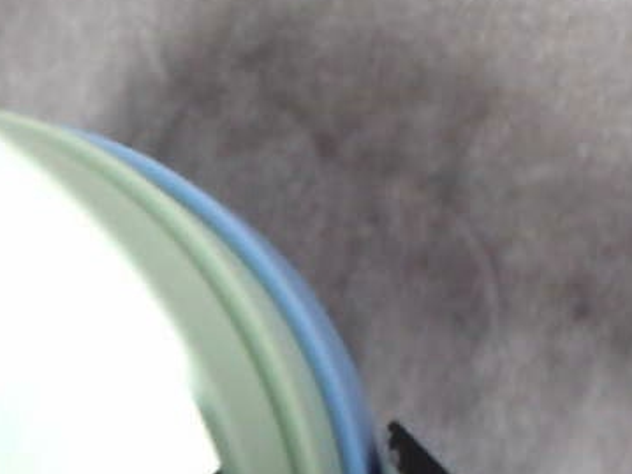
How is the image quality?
Blurry, with an overexposed white area at the left
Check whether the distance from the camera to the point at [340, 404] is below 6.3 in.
Yes.
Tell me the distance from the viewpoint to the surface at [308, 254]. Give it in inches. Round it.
7 in.
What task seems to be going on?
Unclear; possibly handling stacked bowls or similar round items
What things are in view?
Green and blue round rims, possibly stacked bowls, a grey-brown fuzzy surface, and a small dark object at the bottom edge
